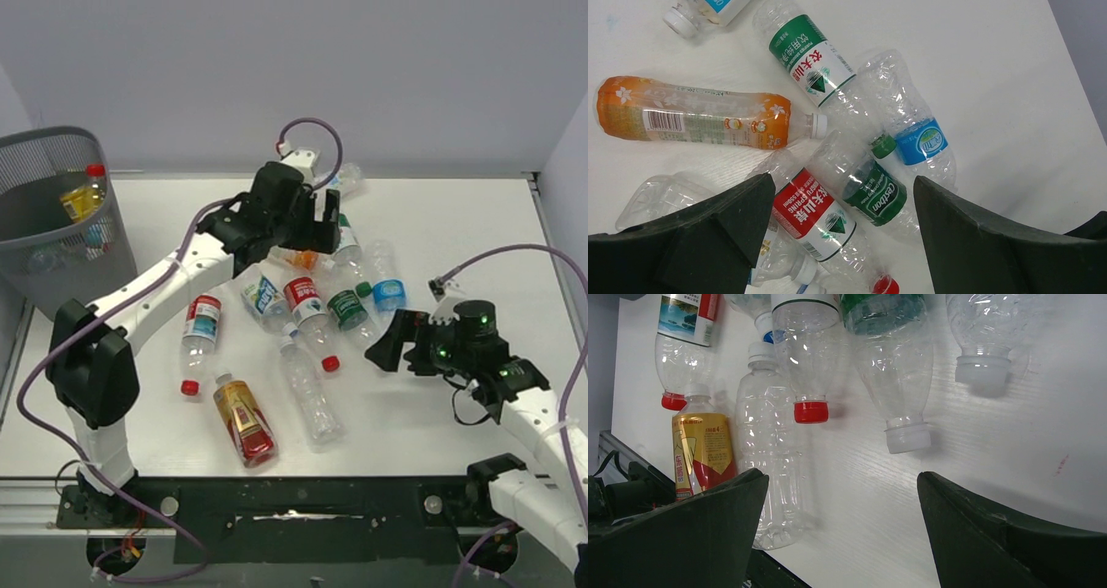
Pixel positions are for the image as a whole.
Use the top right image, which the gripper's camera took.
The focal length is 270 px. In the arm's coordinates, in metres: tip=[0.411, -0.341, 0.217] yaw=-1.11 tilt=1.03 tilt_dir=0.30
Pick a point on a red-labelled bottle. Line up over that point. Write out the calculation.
Red-labelled bottle: pixel (811, 214)
Spot straight below the gripper: (813, 179)
Error right in the picture ≈ -0.002 m
Error up in the picture ≈ -0.036 m
Picture right, in the arm's axes = (cos(yaw), sin(yaw)) = (cos(-1.11), sin(-1.11)) = (0.445, -0.896)
Picture up, in the arm's axes = (-sin(yaw), cos(yaw)) = (0.896, 0.445)
Move = error right × picture right + error up × picture up = -0.002 × (0.445, -0.896) + (-0.036) × (0.896, 0.445) = (-0.033, -0.014) m
Goal = tip + move = (0.411, -0.341) + (-0.033, -0.014) = (0.378, -0.355) m
Distance to move = √((-0.033)² + (-0.014)²) = 0.036 m
Already lined up (within 0.02 m)? 0.036 ≥ 0.02, so no
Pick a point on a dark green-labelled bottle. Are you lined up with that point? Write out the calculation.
Dark green-labelled bottle: pixel (874, 195)
Spot straight below the gripper: (813, 179)
Error right in the picture ≈ 0.068 m
Error up in the picture ≈ -0.016 m
Picture right, in the arm's axes = (cos(yaw), sin(yaw)) = (cos(-1.11), sin(-1.11)) = (0.445, -0.896)
Picture up, in the arm's axes = (-sin(yaw), cos(yaw)) = (0.896, 0.445)
Move = error right × picture right + error up × picture up = 0.068 × (0.445, -0.896) + (-0.016) × (0.896, 0.445) = (0.016, -0.068) m
Goal = tip + move = (0.411, -0.341) + (0.016, -0.068) = (0.427, -0.409) m
Distance to move = √(0.016² + (-0.068)²) = 0.070 m
Lined up (within 0.02 m)? 0.070 ≥ 0.02, so no
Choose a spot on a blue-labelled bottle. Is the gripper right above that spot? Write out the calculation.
Blue-labelled bottle: pixel (918, 140)
Spot straight below the gripper: (813, 179)
Error right in the picture ≈ 0.126 m
Error up in the picture ≈ 0.050 m
Picture right, in the arm's axes = (cos(yaw), sin(yaw)) = (cos(-1.11), sin(-1.11)) = (0.445, -0.896)
Picture up, in the arm's axes = (-sin(yaw), cos(yaw)) = (0.896, 0.445)
Move = error right × picture right + error up × picture up = 0.126 × (0.445, -0.896) + 0.050 × (0.896, 0.445) = (0.101, -0.091) m
Goal = tip + move = (0.411, -0.341) + (0.101, -0.091) = (0.512, -0.432) m
Distance to move = √(0.101² + (-0.091)²) = 0.136 m
Lined up (within 0.02 m)? 0.136 ≥ 0.02, so no
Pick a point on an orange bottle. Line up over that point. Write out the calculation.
Orange bottle: pixel (698, 113)
Spot straight below the gripper: (813, 179)
Error right in the picture ≈ -0.117 m
Error up in the picture ≈ 0.065 m
Picture right, in the arm's axes = (cos(yaw), sin(yaw)) = (cos(-1.11), sin(-1.11)) = (0.445, -0.896)
Picture up, in the arm's axes = (-sin(yaw), cos(yaw)) = (0.896, 0.445)
Move = error right × picture right + error up × picture up = -0.117 × (0.445, -0.896) + 0.065 × (0.896, 0.445) = (0.006, 0.134) m
Goal = tip + move = (0.411, -0.341) + (0.006, 0.134) = (0.417, -0.207) m
Distance to move = √(0.006² + 0.134²) = 0.134 m
Already lined up (within 0.02 m)? 0.134 ≥ 0.02, so no
